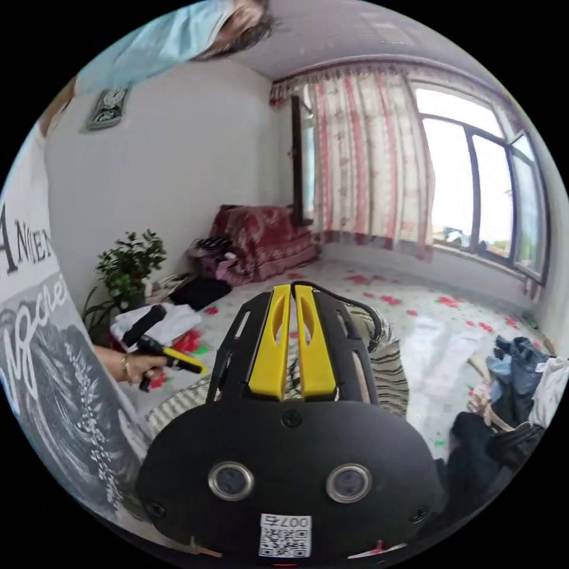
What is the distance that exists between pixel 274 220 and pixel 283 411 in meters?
1.732

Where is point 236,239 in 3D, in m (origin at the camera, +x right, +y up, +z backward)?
(-0.447, 0.465, -1.427)

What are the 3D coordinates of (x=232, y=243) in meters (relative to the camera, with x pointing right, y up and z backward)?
(-0.482, 0.429, -1.434)

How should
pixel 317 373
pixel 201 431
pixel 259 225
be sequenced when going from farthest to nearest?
1. pixel 259 225
2. pixel 317 373
3. pixel 201 431

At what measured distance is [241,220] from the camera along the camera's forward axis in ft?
4.740

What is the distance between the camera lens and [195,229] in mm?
1503

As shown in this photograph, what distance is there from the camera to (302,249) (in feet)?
6.104

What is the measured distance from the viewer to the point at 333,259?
2.018 meters

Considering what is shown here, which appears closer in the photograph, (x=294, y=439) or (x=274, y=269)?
(x=294, y=439)

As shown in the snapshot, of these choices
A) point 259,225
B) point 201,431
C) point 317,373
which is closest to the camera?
point 201,431

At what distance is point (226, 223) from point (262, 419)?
1766 mm

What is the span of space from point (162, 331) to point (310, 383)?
800 mm

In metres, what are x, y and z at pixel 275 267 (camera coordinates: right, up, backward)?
(-0.104, 0.234, -1.626)

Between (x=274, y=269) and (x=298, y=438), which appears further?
(x=274, y=269)

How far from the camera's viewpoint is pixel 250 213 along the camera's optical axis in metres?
1.445

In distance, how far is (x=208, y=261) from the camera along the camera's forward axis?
134.8cm

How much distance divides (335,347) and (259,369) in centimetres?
3.6

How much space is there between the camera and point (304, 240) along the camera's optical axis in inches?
74.33

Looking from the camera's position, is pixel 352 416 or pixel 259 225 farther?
pixel 259 225

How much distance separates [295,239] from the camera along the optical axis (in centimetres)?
179.1

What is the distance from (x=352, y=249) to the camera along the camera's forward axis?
1848 millimetres

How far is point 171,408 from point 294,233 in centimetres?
179.0

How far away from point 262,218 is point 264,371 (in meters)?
1.642
